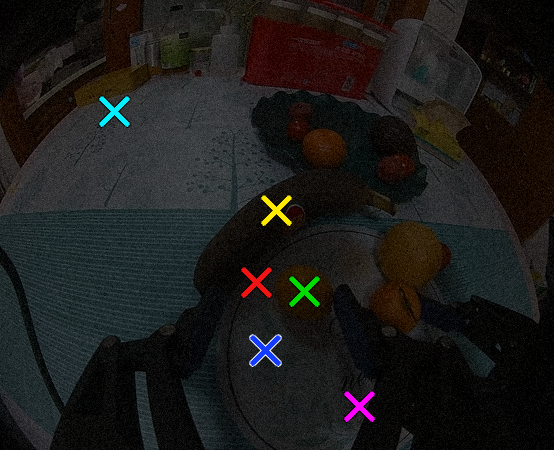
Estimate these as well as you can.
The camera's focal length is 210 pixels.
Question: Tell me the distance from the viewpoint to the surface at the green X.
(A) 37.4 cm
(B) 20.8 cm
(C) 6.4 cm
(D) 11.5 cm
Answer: (D)

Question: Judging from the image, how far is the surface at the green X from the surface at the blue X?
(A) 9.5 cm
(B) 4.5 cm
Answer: (B)

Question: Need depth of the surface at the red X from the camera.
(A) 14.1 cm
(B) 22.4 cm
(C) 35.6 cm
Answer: (A)

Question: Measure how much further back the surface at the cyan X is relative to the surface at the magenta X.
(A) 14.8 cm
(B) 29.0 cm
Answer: (A)

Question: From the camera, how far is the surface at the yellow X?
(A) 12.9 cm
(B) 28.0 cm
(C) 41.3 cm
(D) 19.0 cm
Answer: (A)

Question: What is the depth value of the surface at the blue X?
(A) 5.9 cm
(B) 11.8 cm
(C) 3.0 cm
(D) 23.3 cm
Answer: (B)

